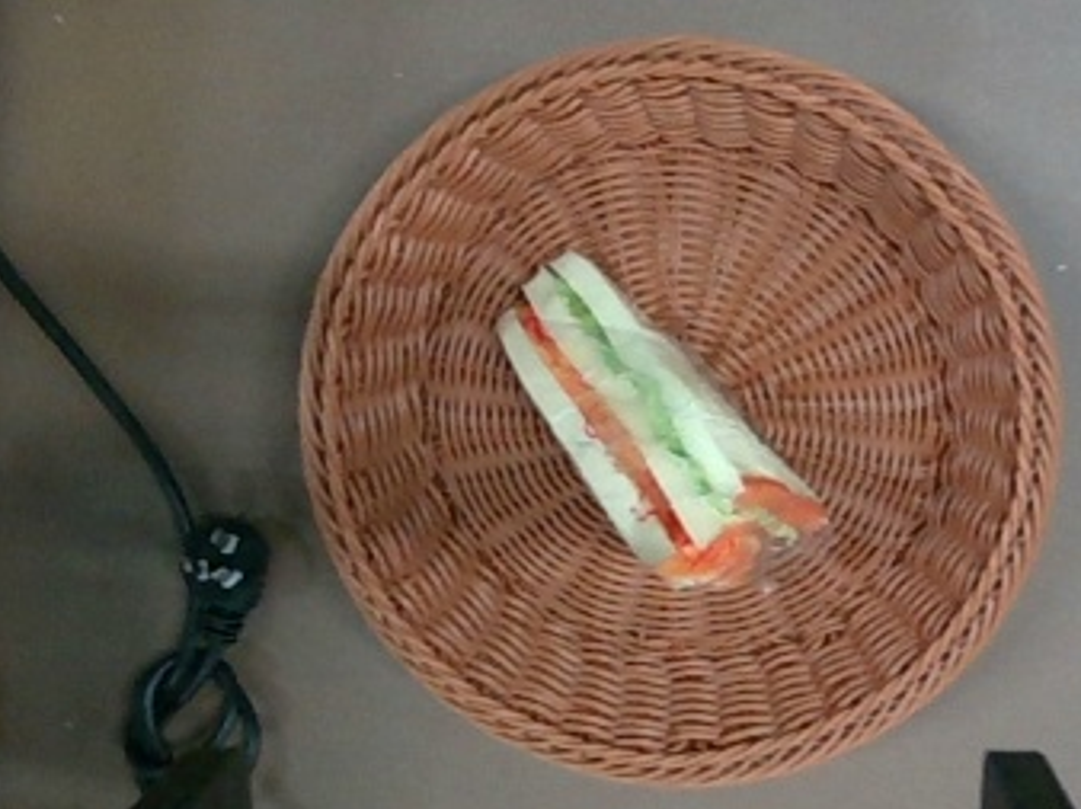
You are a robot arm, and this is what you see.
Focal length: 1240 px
If a gripper is opened to exactly fit the basket @ 407,551 and then used on the sandwich, would the opening be too wide or too narrow?
A) too narrow
B) too wide
B
Would the claim that the sandwich is larger than the basket @ 407,551 be incorrect for the real objects?
A) yes
B) no
A
